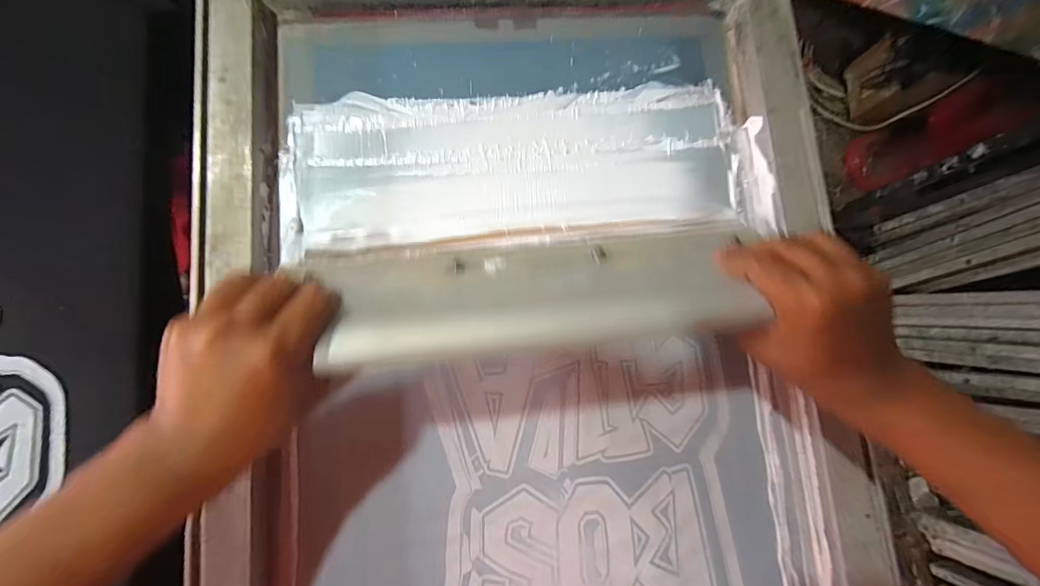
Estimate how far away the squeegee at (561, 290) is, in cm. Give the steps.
Opposite edges: (313, 355), (767, 302)
Actual span ~ 31.2 cm
Span in the image = sqrt((767 - 313)**2 + (355 - 302)**2) = 457 px
Focal length ~ 460 px
Depth = focal length * actual span / span in the image = 460 * 31.2 / 457 = 31.4 cm
